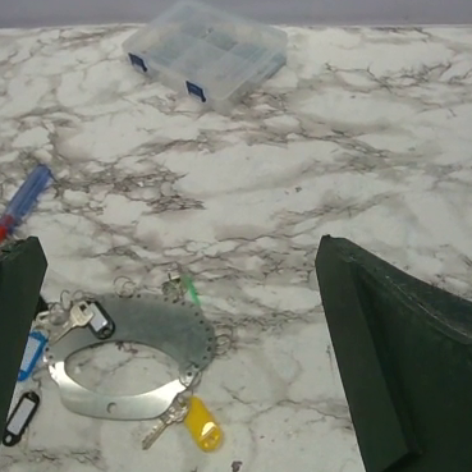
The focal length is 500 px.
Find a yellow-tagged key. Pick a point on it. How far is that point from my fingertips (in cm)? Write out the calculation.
Where the fingertips would meet: pixel (176, 252), depth ~ 14.9 cm
Yellow-tagged key: pixel (201, 425), depth ~ 41.6 cm
Ahead = object depth - fingertip depth = 41.6 - 14.9 = 26.7 cm
Right of the fingertips ~ 1.1 cm
Down from the fingertips ~ 17.9 cm
Straight-line distance = sqrt(ahead**2 + right**2 + down**2) = sqrt(26.7**2 + 1.1**2 + 17.9**2) = 32.2 cm
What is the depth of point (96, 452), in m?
0.425
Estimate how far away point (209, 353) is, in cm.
45.3
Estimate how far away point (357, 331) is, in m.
0.113
